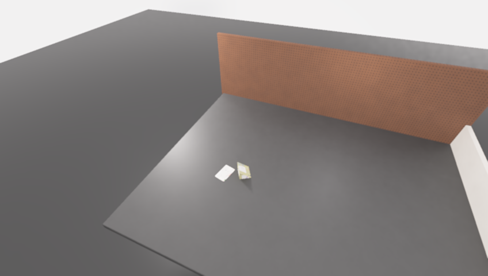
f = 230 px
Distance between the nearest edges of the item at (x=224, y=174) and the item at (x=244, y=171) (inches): 0.6in
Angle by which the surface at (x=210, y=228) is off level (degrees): 0 deg
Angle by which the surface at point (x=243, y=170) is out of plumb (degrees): 50 deg
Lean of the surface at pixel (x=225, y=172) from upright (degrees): 90 deg
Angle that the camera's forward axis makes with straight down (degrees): 48 deg
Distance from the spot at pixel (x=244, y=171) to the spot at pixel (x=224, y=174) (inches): 4.0in
